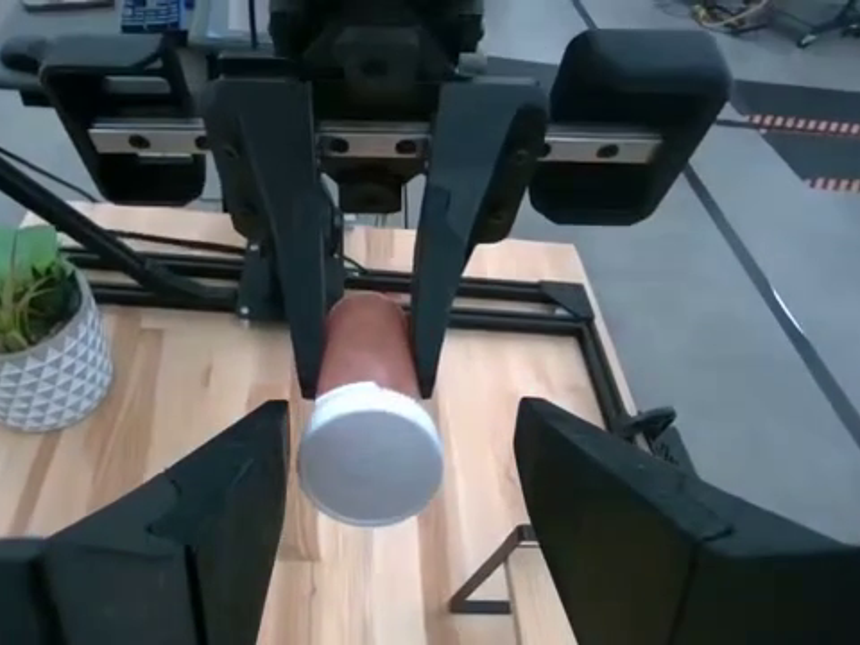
Q: Need depth of the cap from the camera.
A: 11 cm.
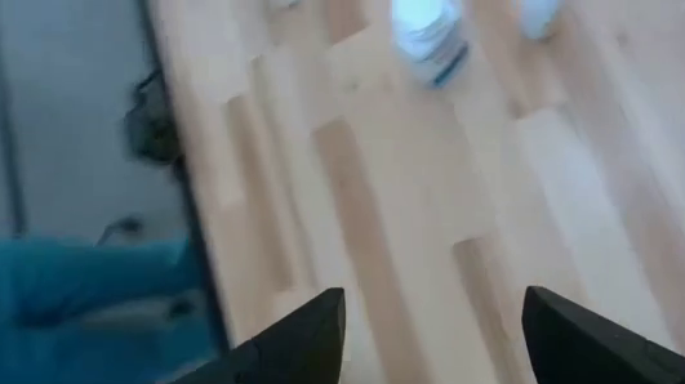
Q: Need depth of the white bottle near (431, 40) from the camera.
A: 31 cm.
